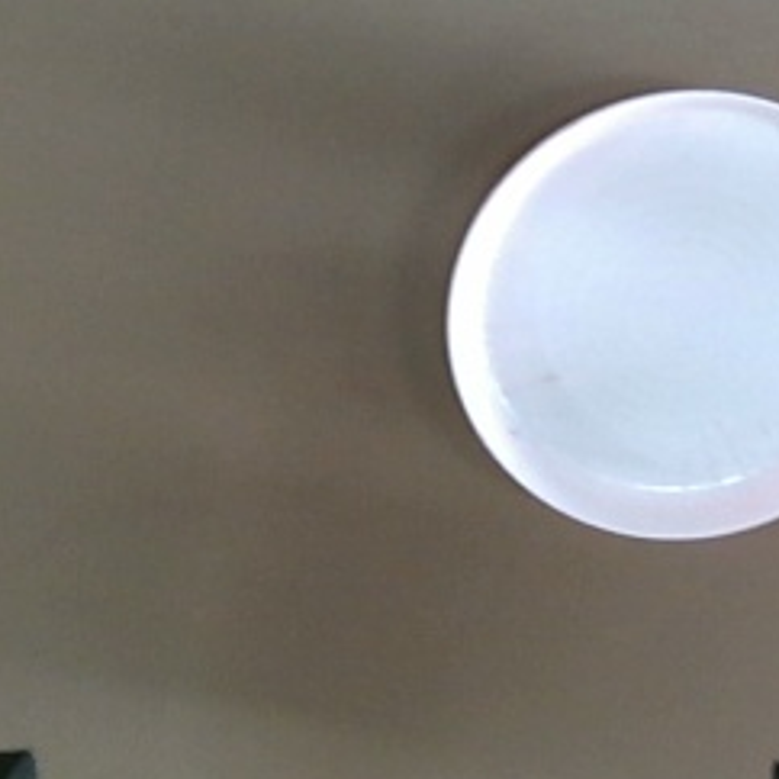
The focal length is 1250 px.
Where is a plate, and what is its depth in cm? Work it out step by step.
Pixel: (687, 300)
Endpoints: (685, 91), (685, 539)
Apparent span = 539 - 91 = 448 px
Actual span ≈ 18.5 cm
Depth = focal length * actual span / apparent span = 1250 * 18.5 / 448 = 51.6 cm
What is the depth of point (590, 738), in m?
0.57
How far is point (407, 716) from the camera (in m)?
0.57
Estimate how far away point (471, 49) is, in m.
0.47
